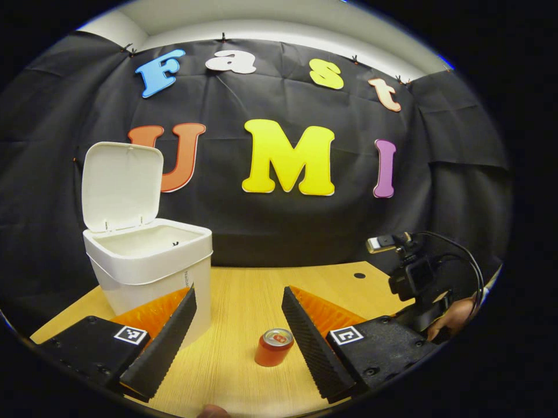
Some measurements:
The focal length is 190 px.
> Which has the lower depth value, the spot at pixel x=199, y=285 or the spot at pixel x=268, y=173?
the spot at pixel x=199, y=285
> Which has the lower depth value, the spot at pixel x=90, y=168 or the spot at pixel x=297, y=296?
the spot at pixel x=297, y=296
> the depth at the spot at pixel x=371, y=168 in cm?
68.7 cm
> Depth of the spot at pixel x=371, y=124 from the viewer in cm?
68.1 cm
> Give an estimate of the distance between the spot at pixel x=297, y=296 and the spot at pixel x=371, y=124. Answer in cm.
85.3 cm
> What's the range from the camera to the spot at pixel x=302, y=187 in cm?
61.4 cm
